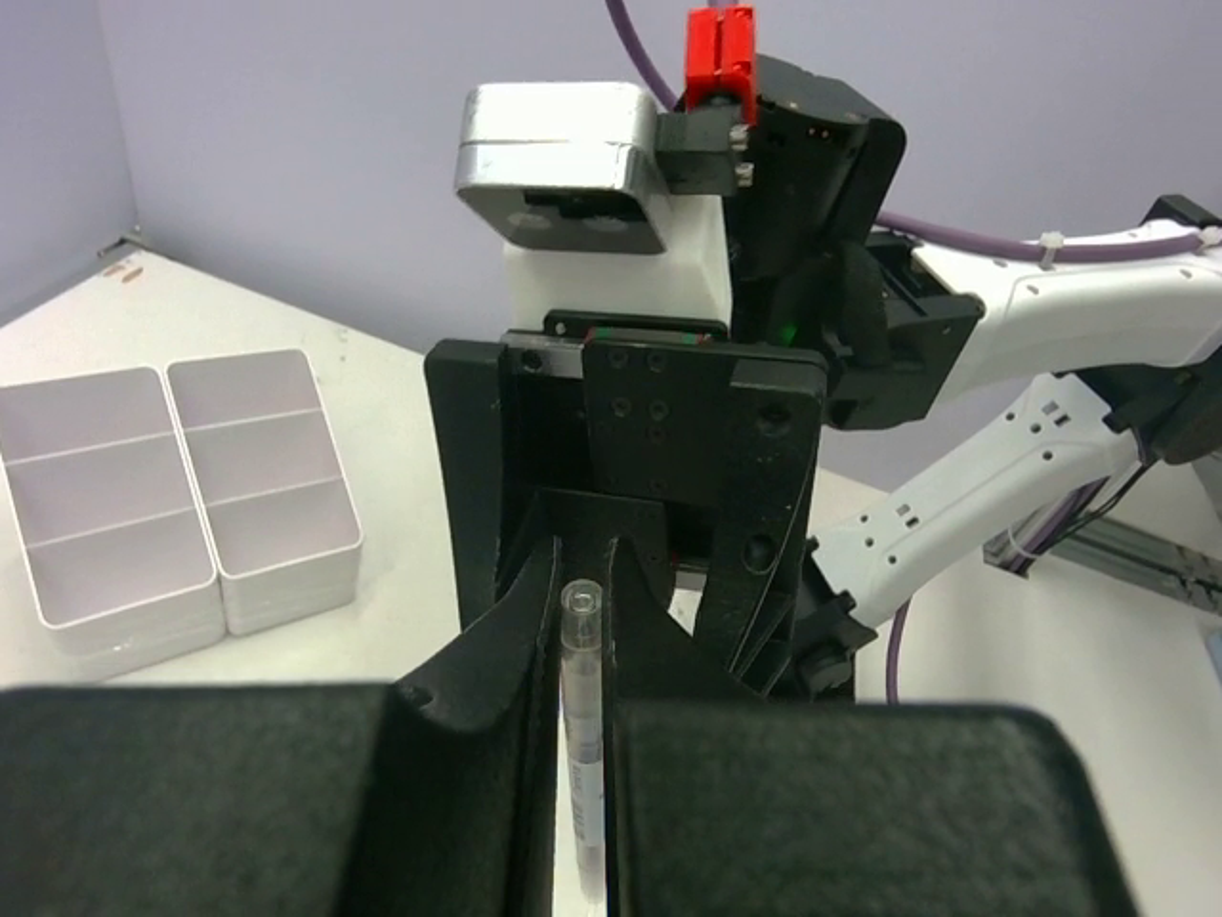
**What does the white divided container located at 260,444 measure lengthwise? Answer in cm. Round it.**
About 19 cm.

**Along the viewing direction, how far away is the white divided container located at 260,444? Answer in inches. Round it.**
It's roughly 21 in from the lens.

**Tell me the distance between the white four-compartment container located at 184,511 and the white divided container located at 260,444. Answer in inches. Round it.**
Best guess: 3 in.

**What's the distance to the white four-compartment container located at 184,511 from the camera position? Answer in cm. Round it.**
Its depth is about 48 cm.

